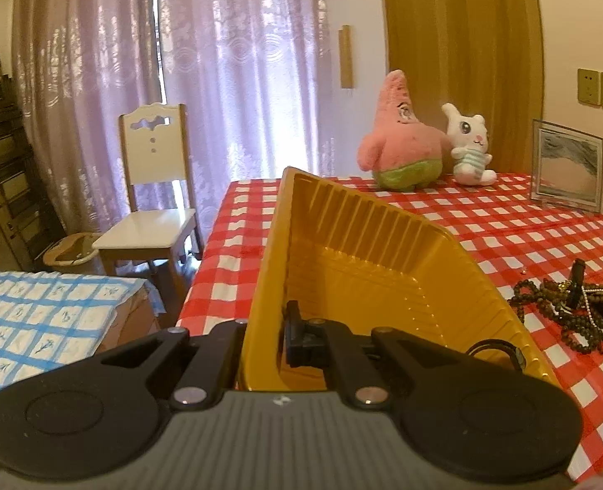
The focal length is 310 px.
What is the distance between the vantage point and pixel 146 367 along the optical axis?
0.212 feet

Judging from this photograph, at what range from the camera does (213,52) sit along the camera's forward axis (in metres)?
1.18

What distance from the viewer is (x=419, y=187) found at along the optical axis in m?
0.60

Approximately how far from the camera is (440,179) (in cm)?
63.8

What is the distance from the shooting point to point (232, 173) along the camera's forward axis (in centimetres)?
145.7

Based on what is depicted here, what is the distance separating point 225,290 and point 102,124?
1.47 metres

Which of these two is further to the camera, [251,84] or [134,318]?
[251,84]

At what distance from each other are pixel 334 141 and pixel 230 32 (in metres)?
0.72

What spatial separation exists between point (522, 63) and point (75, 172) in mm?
2047

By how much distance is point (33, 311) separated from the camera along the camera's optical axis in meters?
0.62

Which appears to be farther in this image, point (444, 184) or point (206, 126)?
point (206, 126)

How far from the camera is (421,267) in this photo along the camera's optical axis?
1.052 feet

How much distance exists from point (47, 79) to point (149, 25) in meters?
0.70

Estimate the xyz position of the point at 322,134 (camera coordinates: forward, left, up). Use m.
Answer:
(1.400, -0.102, 0.520)

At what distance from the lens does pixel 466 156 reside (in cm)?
56.6

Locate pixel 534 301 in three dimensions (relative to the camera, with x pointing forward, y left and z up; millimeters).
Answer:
(279, -271, -68)

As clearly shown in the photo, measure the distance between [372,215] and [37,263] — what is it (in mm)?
1836

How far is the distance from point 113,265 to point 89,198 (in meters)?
0.60

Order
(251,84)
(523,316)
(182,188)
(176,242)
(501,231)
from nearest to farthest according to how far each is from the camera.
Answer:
(523,316) < (501,231) < (176,242) < (251,84) < (182,188)

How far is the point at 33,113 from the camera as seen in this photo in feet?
3.87

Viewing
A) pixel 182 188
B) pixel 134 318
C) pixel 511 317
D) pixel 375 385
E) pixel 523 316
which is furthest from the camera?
pixel 182 188

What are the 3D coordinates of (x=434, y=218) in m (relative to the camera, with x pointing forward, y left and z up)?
(0.476, -0.220, 0.042)
